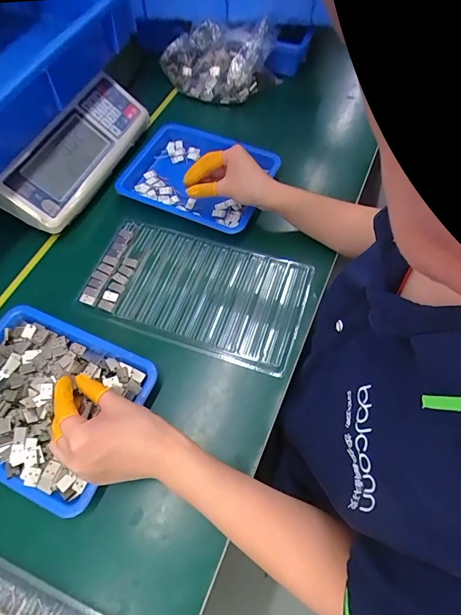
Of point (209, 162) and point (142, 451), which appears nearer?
point (142, 451)

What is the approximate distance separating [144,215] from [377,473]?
45.7 centimetres

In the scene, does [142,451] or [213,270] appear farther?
[213,270]

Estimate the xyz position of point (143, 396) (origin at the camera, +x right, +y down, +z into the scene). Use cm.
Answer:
(-9.8, 10.1, 40.6)

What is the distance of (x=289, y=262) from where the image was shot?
0.499 m

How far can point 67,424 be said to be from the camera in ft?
0.997

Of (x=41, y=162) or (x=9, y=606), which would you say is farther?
(x=41, y=162)

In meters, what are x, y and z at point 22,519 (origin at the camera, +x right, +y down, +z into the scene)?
(-0.218, 0.222, 0.376)

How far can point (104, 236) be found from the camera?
56.6 cm

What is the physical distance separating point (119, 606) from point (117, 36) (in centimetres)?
69.7

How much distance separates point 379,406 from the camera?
22.9 centimetres

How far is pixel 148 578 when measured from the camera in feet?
1.144

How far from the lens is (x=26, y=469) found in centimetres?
36.6

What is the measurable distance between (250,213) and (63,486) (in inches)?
15.97

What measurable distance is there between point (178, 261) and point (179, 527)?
32.5cm

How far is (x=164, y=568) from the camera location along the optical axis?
1.157ft

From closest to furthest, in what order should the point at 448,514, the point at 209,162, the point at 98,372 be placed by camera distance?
the point at 448,514
the point at 98,372
the point at 209,162

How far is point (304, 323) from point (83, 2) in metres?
0.490

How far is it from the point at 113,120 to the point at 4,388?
0.428 m

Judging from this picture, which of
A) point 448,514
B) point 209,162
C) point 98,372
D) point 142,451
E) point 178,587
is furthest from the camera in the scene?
point 209,162

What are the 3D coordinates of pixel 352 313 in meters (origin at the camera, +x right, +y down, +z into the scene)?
(0.098, 0.005, 0.288)

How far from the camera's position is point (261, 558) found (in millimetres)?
312

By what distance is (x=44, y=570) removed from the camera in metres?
0.349
